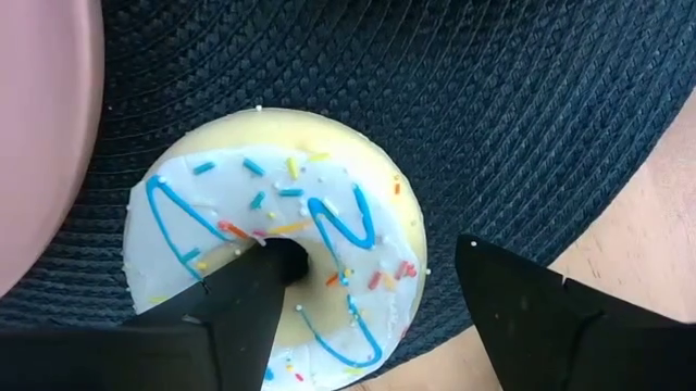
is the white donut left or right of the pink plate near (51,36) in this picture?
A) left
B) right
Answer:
B
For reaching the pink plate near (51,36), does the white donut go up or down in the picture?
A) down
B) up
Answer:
B
